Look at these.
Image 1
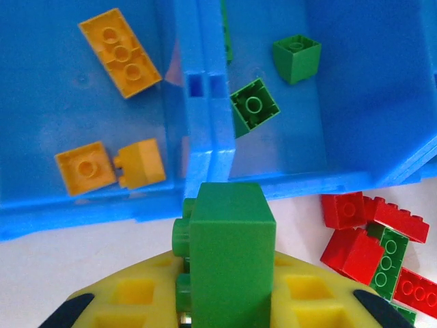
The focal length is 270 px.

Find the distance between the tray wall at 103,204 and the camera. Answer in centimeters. around 16.4 centimeters
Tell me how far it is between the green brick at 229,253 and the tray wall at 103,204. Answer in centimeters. around 12.5 centimeters
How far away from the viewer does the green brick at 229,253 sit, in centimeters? around 6.3 centimeters
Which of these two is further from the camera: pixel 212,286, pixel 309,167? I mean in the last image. pixel 309,167
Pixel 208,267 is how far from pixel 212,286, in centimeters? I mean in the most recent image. around 0.5 centimeters
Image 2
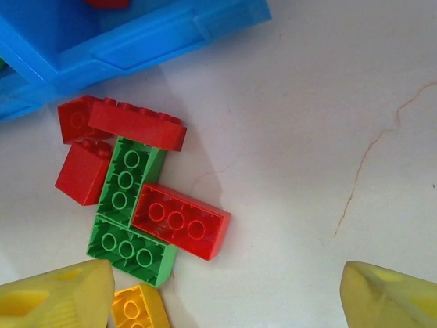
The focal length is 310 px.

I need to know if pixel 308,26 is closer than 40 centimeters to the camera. yes
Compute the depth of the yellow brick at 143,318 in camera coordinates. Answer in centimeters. around 22.0 centimeters
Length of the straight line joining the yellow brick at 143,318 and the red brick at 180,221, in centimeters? around 7.6 centimeters
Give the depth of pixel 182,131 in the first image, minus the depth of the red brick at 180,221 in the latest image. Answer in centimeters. -7.4 centimeters
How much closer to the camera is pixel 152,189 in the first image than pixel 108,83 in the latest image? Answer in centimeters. 5.0 centimeters
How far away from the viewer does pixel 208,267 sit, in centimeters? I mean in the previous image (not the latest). around 6.4 centimeters
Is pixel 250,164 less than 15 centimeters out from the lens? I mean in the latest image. no
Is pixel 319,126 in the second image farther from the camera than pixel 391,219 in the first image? no
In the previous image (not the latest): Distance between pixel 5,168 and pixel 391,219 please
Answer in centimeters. around 32.4 centimeters
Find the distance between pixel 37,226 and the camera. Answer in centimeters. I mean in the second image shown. around 28.0 centimeters
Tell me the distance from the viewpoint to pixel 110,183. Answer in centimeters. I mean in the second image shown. around 23.1 centimeters
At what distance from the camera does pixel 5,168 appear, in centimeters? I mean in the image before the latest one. around 19.7 centimeters
